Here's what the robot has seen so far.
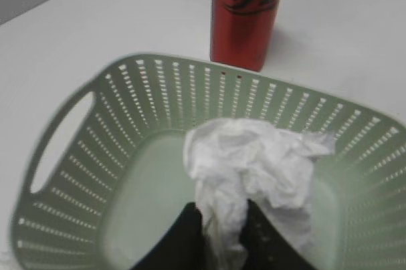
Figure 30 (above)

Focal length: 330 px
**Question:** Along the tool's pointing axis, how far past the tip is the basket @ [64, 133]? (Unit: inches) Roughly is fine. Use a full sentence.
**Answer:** The along-axis distance from the fingertips to the basket @ [64, 133] works out to 6 inches.

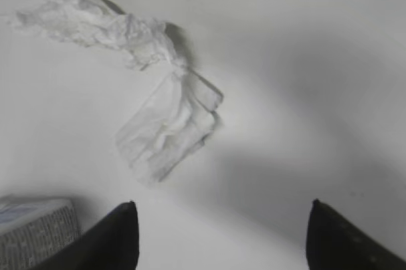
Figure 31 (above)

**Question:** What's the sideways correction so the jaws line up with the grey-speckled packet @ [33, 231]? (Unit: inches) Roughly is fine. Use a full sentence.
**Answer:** With respect to the gripper tips, the lateral displacement of the grey-speckled packet @ [33, 231] is 4 inches left.

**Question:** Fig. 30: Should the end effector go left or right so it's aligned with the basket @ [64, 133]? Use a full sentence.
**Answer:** In the photo, the basket @ [64, 133] is found to the left of the gripper.

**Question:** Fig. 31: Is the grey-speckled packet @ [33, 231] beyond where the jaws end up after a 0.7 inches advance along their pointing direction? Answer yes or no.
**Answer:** Yes.

